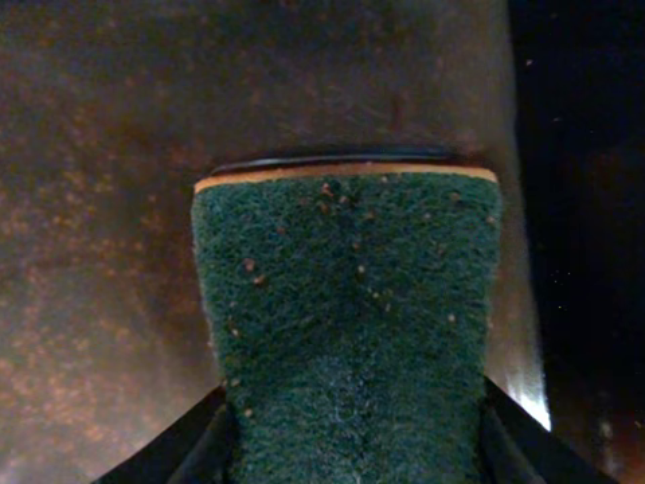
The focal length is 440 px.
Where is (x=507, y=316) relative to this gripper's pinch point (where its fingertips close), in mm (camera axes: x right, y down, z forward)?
(37, -16, 6)

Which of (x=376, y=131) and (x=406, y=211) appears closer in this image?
(x=406, y=211)

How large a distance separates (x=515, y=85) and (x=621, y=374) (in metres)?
0.06

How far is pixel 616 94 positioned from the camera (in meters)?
0.07

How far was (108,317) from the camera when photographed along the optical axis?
10.5 centimetres

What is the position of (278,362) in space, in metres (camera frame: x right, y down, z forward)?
(-0.007, 0.021, 0.076)

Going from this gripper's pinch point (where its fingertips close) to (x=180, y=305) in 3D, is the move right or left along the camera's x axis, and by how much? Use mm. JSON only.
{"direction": "left", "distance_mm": 39}

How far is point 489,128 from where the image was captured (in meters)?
0.10

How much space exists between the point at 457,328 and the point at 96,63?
9.3 cm

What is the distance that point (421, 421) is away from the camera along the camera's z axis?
7.4cm

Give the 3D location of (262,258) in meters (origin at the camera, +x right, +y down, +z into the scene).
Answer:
(-0.010, 0.003, 0.075)

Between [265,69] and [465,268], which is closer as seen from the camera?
[465,268]

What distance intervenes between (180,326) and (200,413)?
0.04m

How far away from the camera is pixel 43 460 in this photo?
0.359 feet

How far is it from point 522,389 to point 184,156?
97 mm

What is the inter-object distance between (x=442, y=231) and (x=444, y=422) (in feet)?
0.11

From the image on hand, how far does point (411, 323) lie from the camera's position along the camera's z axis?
7.4 cm

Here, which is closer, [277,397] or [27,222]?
[277,397]

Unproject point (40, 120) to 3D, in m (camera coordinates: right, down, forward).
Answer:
(-0.061, -0.027, 0.100)

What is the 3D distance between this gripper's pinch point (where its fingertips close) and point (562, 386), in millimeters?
48

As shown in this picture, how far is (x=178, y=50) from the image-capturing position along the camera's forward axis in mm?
97

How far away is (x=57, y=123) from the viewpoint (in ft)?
0.33

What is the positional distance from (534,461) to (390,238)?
0.04 metres

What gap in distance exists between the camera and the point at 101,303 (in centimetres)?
10.4
